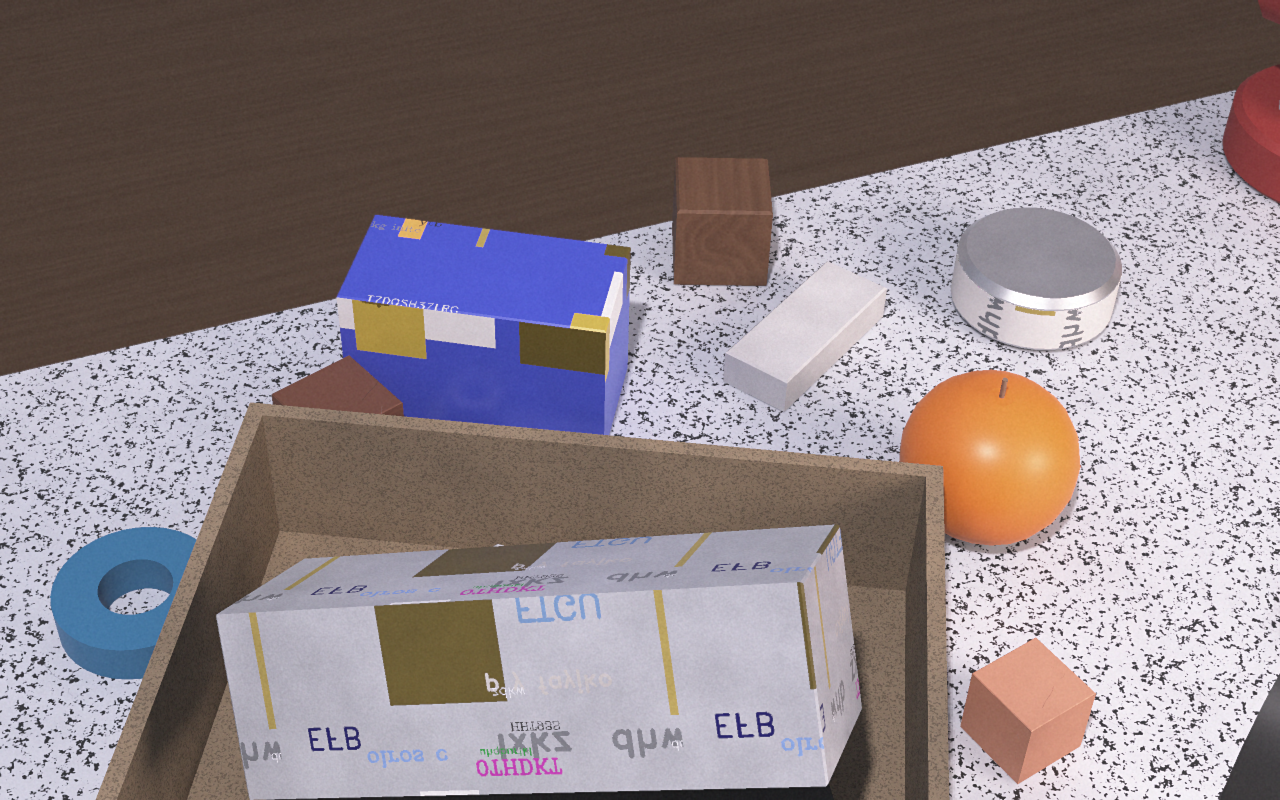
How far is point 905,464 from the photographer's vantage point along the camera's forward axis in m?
0.796

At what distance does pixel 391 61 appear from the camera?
2.586 m

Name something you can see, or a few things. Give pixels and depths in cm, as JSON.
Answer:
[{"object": "can", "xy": [1035, 279], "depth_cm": 95.7}, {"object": "box", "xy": [490, 324], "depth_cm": 86.0}]

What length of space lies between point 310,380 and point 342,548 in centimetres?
8.2

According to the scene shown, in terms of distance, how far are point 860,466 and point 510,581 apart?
20.8cm

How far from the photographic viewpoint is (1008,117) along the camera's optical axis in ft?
8.272

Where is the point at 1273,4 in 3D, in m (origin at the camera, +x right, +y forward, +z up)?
(0.347, 1.028, 0.217)

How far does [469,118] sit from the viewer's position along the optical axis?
2488 millimetres

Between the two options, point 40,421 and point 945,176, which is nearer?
point 40,421

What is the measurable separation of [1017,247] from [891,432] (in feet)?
0.434

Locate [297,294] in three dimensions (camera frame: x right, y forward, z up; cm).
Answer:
(-40.3, 220.7, 12.4)

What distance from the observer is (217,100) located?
8.217ft

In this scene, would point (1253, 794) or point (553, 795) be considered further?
point (553, 795)

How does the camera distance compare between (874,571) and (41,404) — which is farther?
(41,404)

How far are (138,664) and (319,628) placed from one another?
0.593 feet

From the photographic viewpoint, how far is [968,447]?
0.819 meters

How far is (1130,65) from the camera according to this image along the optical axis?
8.615ft

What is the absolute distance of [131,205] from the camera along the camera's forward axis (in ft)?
7.637
